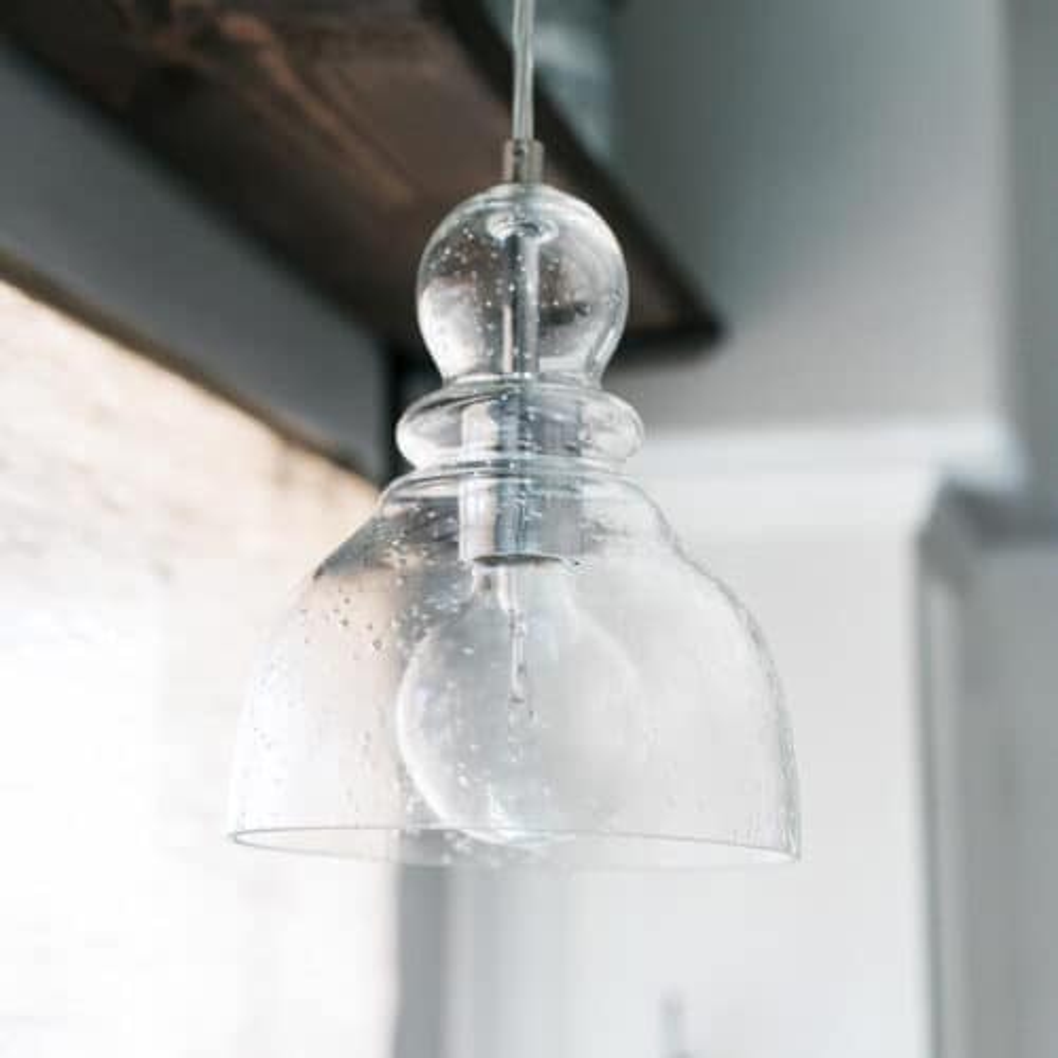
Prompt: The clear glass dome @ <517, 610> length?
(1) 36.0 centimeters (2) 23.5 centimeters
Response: (2) 23.5 centimeters

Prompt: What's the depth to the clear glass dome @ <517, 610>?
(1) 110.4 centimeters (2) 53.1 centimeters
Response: (1) 110.4 centimeters

